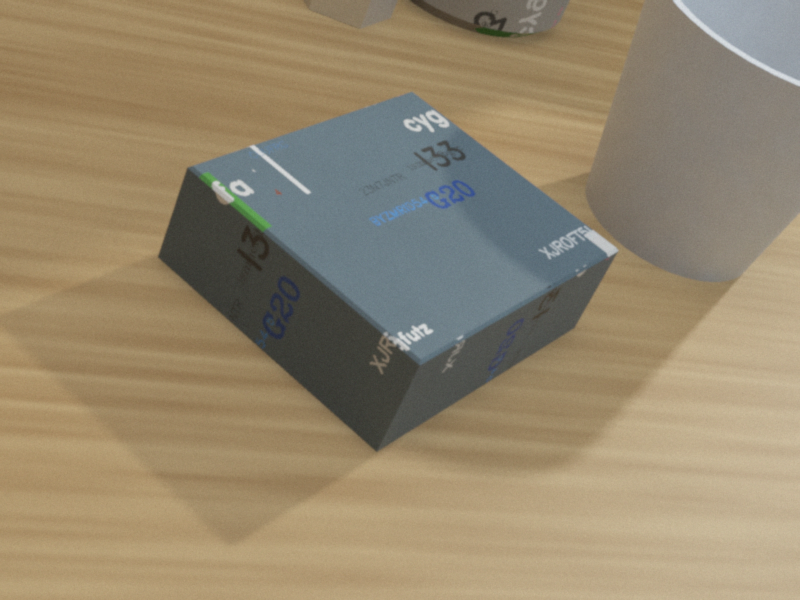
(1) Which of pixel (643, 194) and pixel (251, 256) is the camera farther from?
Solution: Pixel (643, 194)
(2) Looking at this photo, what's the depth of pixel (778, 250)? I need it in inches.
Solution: 18.9 in
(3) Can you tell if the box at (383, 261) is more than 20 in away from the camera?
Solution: No
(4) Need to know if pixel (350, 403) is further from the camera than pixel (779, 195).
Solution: No
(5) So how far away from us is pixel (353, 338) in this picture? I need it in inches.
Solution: 13.0 in
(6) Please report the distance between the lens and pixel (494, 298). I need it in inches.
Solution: 13.7 in
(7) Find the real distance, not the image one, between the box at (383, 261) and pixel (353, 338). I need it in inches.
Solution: 0.9 in
